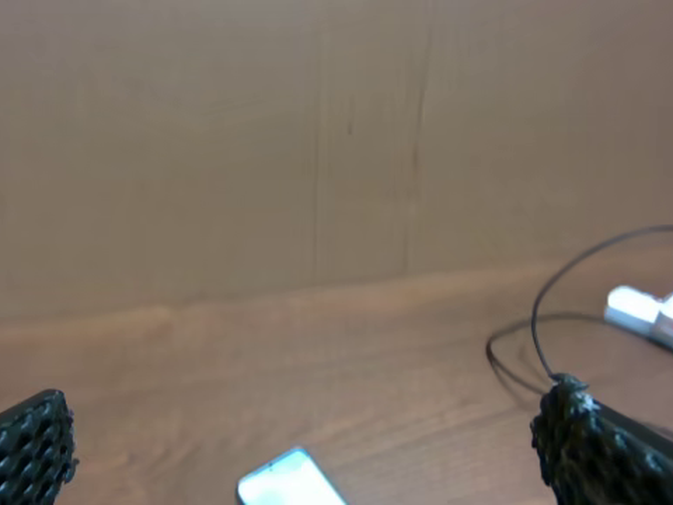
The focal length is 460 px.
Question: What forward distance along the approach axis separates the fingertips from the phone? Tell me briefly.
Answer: 0.206 m along the approach axis.

